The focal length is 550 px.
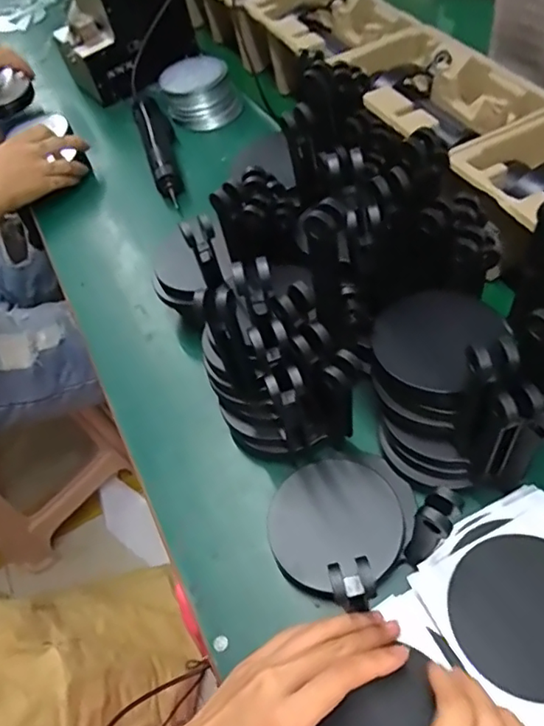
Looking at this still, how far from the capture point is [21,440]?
1.222 meters

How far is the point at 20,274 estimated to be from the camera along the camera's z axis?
0.943m

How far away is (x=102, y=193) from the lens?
76.4 centimetres

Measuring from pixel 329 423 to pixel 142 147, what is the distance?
0.524 metres

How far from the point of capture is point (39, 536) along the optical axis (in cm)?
112.6

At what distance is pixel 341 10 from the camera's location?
0.733 m

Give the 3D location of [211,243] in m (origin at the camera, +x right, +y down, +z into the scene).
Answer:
(-0.049, -0.097, 0.449)

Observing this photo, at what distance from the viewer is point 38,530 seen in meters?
1.114

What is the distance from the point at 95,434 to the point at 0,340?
1.279 feet

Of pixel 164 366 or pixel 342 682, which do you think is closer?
pixel 342 682

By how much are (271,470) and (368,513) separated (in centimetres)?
9.5

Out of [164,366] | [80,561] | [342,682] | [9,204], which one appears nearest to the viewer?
[342,682]

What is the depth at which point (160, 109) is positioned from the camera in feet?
2.523

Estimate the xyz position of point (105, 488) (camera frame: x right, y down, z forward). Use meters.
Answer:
(-0.370, 0.278, 1.229)

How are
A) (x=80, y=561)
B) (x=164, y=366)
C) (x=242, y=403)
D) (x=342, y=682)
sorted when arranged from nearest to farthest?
(x=342, y=682) → (x=242, y=403) → (x=164, y=366) → (x=80, y=561)

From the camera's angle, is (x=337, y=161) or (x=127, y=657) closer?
(x=337, y=161)

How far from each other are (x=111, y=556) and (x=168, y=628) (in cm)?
30.5

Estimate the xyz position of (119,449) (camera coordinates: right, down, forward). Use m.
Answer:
(-0.323, 0.183, 1.164)

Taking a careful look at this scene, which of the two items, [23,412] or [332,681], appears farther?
[23,412]

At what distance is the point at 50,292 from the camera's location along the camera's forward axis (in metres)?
0.953

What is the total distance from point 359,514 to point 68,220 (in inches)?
21.84

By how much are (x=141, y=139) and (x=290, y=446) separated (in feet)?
1.764

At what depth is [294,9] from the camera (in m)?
0.751
